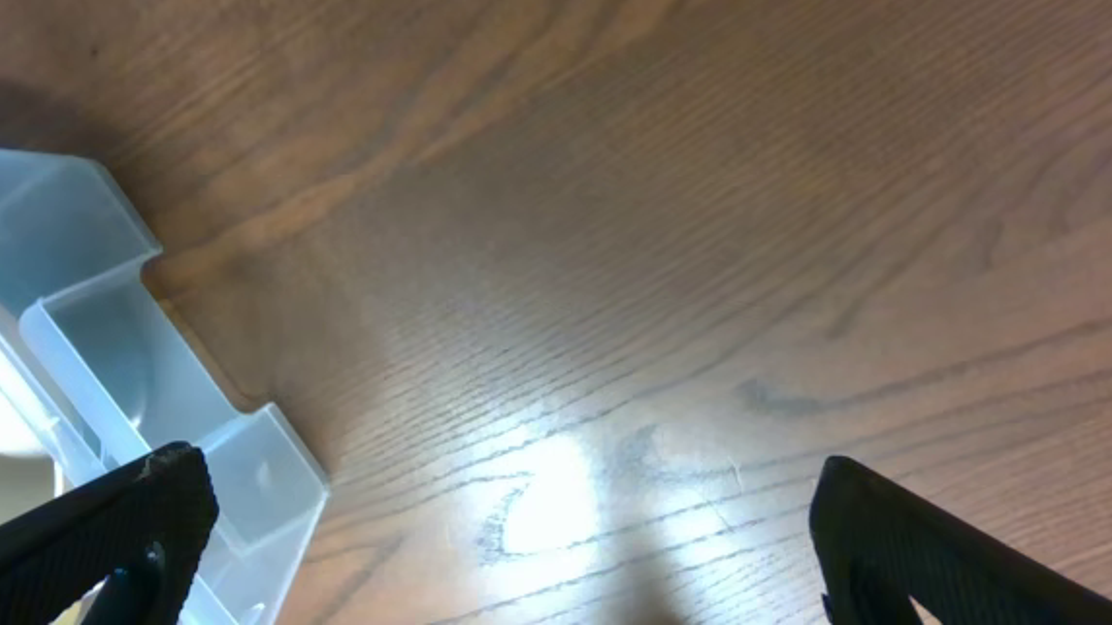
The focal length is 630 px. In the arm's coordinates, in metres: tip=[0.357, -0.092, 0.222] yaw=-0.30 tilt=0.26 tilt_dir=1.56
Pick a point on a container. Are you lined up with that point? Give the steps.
Container: pixel (24, 245)
Spot straight below the gripper: (539, 259)
Gap right in the image ~ -0.227 m
Gap up in the image ~ 0.012 m
Image right, in the arm's axes = (cos(yaw), sin(yaw)) = (cos(-0.30), sin(-0.30)) = (0.955, -0.296)
Image up, in the arm's axes = (-sin(yaw), cos(yaw)) = (0.296, 0.955)
Move = gap right * image right + gap up * image up = -0.227 * (0.955, -0.296) + 0.012 * (0.296, 0.955) = (-0.213, 0.079) m
New position = tip + move = (0.357, -0.092) + (-0.213, 0.079) = (0.144, -0.013) m
Length of the move = sqrt((-0.213)**2 + 0.079**2) = 0.227 m
Lined up (within 0.02 m)? 0.227 >= 0.02, so no
